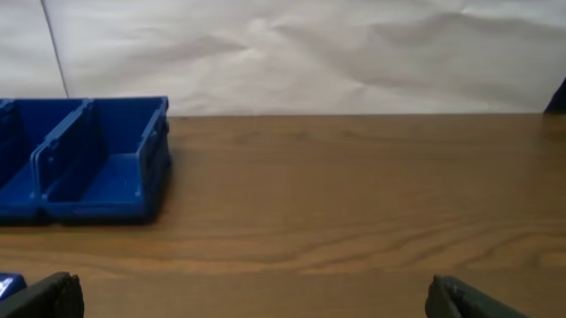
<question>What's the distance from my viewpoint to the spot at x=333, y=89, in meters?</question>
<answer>0.581 meters</answer>
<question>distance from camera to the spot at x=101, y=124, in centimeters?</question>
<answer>45.4 centimeters</answer>
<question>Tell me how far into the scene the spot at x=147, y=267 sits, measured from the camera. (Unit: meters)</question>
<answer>0.320 meters</answer>
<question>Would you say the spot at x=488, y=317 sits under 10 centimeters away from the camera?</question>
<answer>Yes</answer>
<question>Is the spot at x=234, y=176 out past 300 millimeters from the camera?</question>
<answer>Yes</answer>
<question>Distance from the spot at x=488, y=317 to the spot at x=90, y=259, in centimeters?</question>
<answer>33.4 centimeters</answer>
